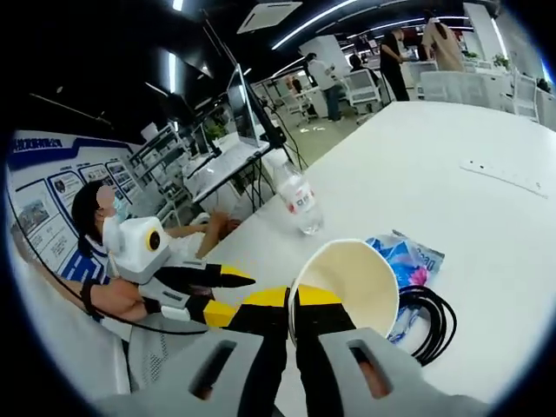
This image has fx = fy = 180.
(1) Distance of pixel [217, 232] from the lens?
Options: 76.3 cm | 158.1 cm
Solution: 76.3 cm
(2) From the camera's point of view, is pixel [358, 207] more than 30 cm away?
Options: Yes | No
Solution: Yes
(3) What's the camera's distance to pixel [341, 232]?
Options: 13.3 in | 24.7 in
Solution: 13.3 in
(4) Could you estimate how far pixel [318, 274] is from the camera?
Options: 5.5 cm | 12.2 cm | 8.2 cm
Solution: 12.2 cm
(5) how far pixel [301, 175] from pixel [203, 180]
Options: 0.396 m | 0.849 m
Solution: 0.396 m
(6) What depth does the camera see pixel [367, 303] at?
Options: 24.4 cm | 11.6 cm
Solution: 11.6 cm
